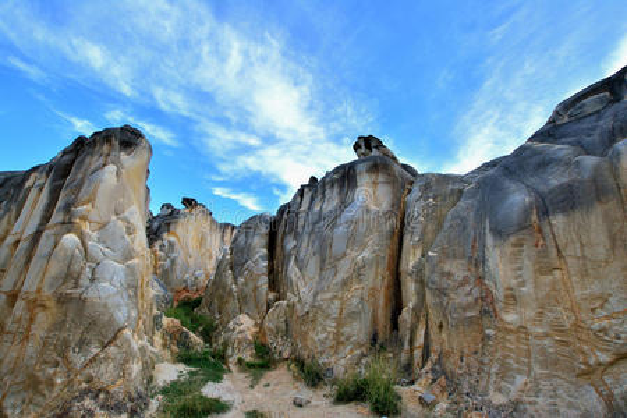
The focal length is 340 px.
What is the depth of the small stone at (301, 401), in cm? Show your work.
Edge pixels: (292, 398), (309, 403)
True size ≈ 35.4 cm
Size in pixels = √((309 - 292)² + (403 - 398)²) = 18 px
Depth = focal length · true size / size in pixels = 340 · 35.4 / 18 = 668.7 cm
